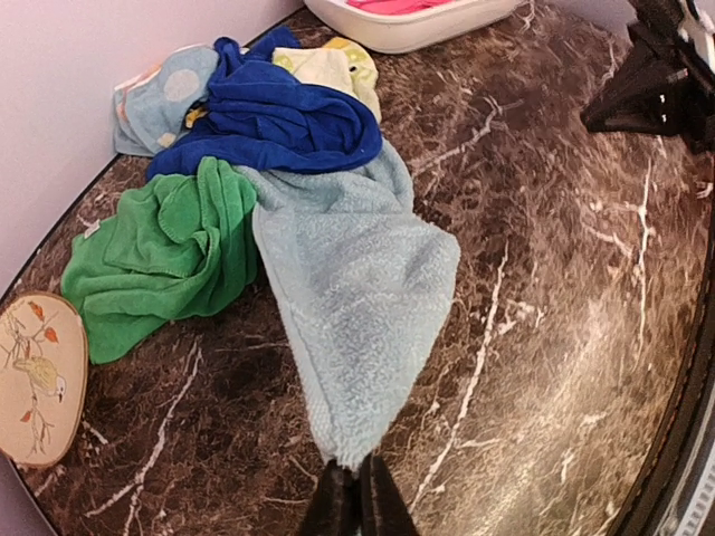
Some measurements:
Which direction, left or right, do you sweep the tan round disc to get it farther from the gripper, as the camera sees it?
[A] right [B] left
B
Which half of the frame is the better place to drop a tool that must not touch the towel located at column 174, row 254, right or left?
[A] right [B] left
A
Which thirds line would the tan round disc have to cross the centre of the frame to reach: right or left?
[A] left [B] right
B
